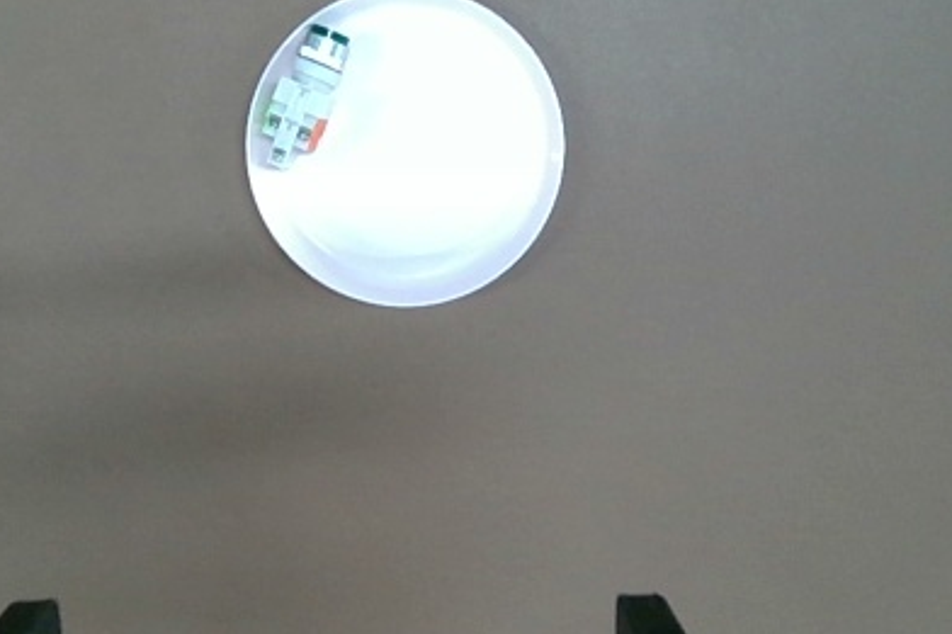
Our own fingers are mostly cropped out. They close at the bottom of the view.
Should the hand be moved left or right to match up with the plate at [426, 190]?
Answer: The side of the gripper that the plate at [426, 190] is on is the right.
would 90 cm of forward travel leave the gripper short of the plate at [426, 190]
Answer: Nope
In the wrist cam, what up/down offset separates the end effector's pointing axis from the plate at [426, 190]? No need to be exact.
Answer: To line the gripper up with the plate at [426, 190] in its own frame, it must move 6 cm up.
